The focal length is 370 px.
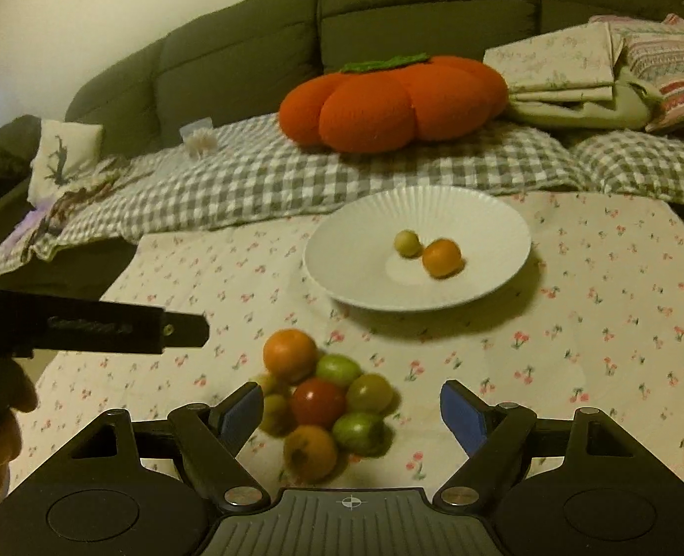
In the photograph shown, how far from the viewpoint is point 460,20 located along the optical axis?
71.5cm

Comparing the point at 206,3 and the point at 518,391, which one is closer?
the point at 518,391

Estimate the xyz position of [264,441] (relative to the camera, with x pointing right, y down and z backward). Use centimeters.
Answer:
(-5.6, 11.5, -24.0)

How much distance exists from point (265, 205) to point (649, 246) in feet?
1.602

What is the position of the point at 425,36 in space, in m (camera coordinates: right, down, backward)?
(0.201, -0.606, -0.762)

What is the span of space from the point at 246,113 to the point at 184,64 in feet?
1.069

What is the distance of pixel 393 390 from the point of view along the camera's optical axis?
0.254m

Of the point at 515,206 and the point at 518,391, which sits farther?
the point at 515,206

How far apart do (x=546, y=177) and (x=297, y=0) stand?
0.909m

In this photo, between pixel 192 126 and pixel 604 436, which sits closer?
pixel 604 436

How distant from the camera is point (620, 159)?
15.28 inches

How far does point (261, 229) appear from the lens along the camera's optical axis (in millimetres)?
503

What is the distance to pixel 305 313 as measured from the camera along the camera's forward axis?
1.109 feet

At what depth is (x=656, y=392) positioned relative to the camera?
0.183 meters

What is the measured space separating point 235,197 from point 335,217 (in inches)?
7.91

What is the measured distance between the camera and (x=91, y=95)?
3.544 ft

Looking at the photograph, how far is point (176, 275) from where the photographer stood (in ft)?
1.517

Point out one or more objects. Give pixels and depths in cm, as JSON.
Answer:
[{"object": "orange pumpkin cushion", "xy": [392, 100], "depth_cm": 42.7}, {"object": "white ribbed plate", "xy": [352, 264], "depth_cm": 36.1}, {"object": "small orange fruit", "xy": [442, 257], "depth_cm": 32.0}]
